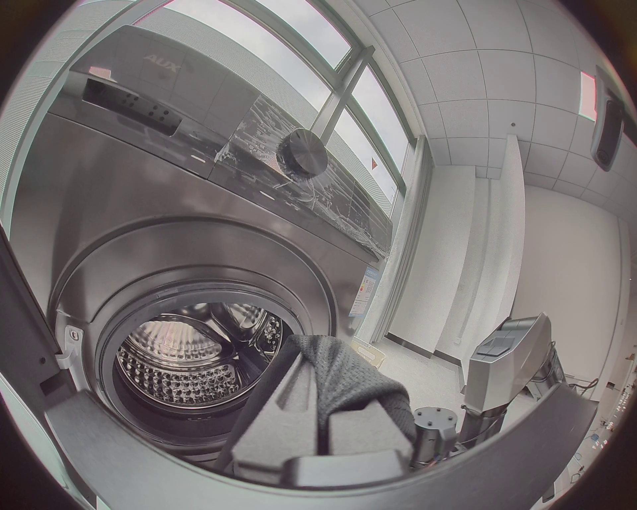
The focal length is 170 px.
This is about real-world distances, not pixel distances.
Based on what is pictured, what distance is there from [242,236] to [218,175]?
6.7 centimetres

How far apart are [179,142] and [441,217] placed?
107.95 inches

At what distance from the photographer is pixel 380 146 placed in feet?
5.045

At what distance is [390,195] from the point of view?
2004 mm

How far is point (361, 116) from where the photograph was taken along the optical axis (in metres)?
1.248

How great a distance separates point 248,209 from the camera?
0.540 feet

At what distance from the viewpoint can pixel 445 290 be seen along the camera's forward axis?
6.226 feet

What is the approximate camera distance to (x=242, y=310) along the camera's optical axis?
0.508 m

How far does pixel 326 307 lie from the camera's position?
0.290 meters

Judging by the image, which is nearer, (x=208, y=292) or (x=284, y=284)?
(x=208, y=292)

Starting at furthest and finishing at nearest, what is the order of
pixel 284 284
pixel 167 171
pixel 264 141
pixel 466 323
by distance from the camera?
pixel 466 323 → pixel 284 284 → pixel 264 141 → pixel 167 171

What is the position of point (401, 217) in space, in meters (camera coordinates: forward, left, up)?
(1.893, -0.983, 0.444)

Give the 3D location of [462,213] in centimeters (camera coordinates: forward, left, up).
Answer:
(190.3, -199.2, 57.3)

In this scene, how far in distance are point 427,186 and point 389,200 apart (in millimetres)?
754

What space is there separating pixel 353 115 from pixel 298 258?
1616 mm

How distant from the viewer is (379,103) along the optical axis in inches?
53.16

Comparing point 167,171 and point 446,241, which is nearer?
point 167,171

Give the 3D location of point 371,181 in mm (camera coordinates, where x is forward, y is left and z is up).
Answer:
(1664, -552, 759)

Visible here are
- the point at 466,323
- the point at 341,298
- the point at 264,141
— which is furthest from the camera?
the point at 466,323

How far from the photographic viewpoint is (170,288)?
0.133 m

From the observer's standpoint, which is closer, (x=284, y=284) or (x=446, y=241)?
(x=284, y=284)

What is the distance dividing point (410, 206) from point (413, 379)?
1804 millimetres

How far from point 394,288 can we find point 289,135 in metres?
2.073
